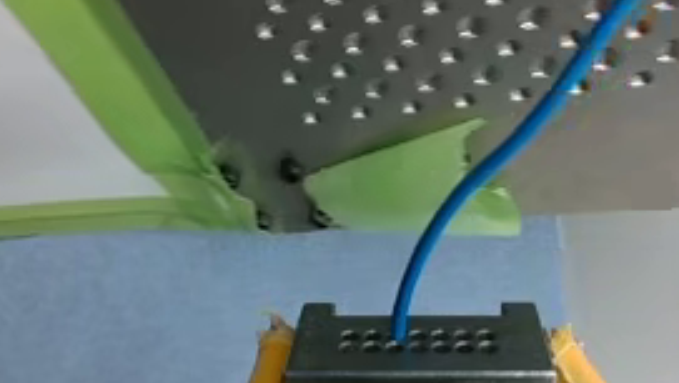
<question>Depth of the spot at (329, 216) from the viewer?
A. 6.6 inches
B. 13.1 inches
C. 26.3 inches</question>
<answer>B</answer>
<question>Depth of the spot at (226, 63) from the viewer?
A. 23.6 inches
B. 11.4 inches</question>
<answer>B</answer>
<question>Depth of the spot at (96, 326) from the viewer?
A. 32.0 inches
B. 18.0 inches
C. 10.1 inches
D. 5.7 inches</question>
<answer>B</answer>
